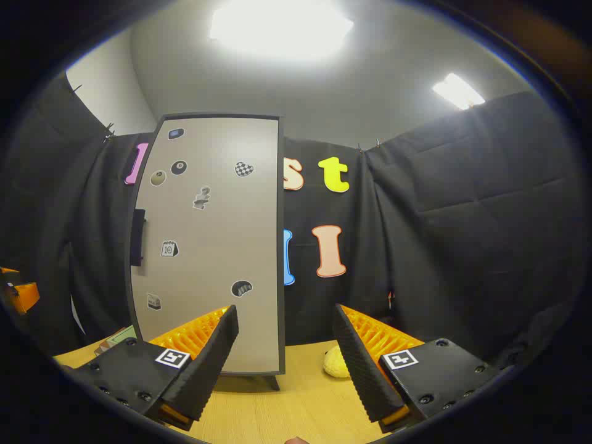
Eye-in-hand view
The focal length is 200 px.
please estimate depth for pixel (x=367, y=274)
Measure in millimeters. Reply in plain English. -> Along the camera's viewing axis, pixel (x=367, y=274) is 905 mm out.
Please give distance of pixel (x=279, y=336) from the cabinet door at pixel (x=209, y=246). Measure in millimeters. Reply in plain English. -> As the crow flies, pixel (x=279, y=336) to the cabinet door at pixel (x=209, y=246) is 286 mm.
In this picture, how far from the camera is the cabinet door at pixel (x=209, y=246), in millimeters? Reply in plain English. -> The camera is separated from the cabinet door at pixel (x=209, y=246) by 396 mm.
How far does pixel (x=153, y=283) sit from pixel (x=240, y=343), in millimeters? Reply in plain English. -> The distance of pixel (x=240, y=343) from pixel (x=153, y=283) is about 253 mm.
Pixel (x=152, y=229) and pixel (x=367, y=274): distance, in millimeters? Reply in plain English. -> The distance of pixel (x=152, y=229) from pixel (x=367, y=274) is about 926 mm.
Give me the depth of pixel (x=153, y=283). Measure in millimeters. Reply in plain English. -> From the viewpoint of this photo, pixel (x=153, y=283) is 337 mm away.
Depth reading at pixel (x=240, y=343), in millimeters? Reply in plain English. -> Looking through the camera, pixel (x=240, y=343) is about 353 mm away.
